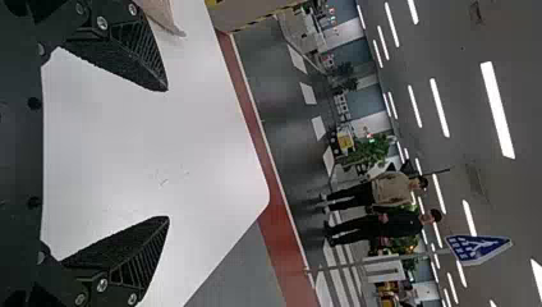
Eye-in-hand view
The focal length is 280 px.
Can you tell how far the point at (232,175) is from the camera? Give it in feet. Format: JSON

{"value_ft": 1.7}

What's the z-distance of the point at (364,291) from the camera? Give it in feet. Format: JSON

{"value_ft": 22.3}

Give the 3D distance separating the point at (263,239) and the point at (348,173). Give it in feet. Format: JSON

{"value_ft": 22.8}

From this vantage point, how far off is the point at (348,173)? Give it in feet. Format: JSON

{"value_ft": 29.3}

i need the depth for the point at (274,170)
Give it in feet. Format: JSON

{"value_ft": 10.5}

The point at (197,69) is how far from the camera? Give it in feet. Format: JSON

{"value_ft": 1.6}

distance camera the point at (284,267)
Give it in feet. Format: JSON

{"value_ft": 8.8}

